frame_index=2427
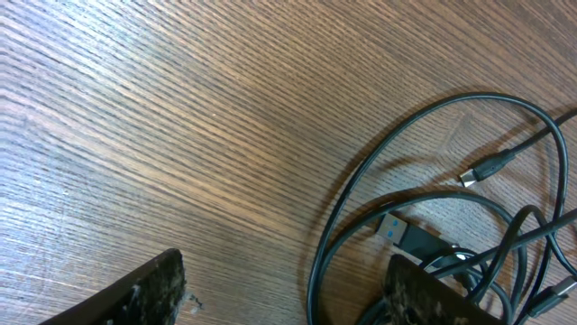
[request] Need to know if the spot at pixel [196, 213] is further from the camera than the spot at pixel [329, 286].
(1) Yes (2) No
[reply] (2) No
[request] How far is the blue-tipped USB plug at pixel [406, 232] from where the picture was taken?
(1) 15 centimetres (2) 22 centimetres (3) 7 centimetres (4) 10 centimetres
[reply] (1) 15 centimetres
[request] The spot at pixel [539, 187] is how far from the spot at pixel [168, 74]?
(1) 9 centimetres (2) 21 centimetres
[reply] (2) 21 centimetres
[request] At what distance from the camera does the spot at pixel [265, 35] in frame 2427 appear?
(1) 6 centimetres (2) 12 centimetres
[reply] (2) 12 centimetres
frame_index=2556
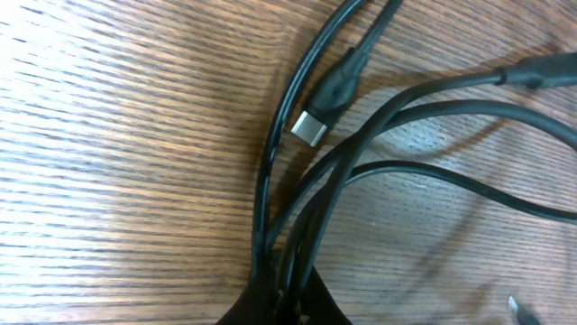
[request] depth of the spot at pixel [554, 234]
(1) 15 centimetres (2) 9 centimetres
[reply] (1) 15 centimetres
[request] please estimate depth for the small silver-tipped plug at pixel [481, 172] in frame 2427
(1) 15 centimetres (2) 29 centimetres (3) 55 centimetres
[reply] (1) 15 centimetres
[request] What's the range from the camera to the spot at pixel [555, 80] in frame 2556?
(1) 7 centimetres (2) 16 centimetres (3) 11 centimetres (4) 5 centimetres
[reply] (3) 11 centimetres
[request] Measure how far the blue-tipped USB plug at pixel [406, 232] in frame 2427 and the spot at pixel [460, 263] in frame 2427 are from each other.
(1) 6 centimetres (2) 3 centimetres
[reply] (2) 3 centimetres
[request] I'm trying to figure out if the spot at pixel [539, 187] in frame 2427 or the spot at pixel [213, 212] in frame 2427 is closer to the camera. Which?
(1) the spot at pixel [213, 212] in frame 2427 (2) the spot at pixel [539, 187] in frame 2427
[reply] (1) the spot at pixel [213, 212] in frame 2427
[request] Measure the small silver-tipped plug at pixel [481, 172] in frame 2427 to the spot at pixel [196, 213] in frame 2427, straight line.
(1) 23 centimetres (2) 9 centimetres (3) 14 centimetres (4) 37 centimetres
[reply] (3) 14 centimetres
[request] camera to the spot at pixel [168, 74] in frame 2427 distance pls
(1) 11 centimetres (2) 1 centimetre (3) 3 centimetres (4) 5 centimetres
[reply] (1) 11 centimetres
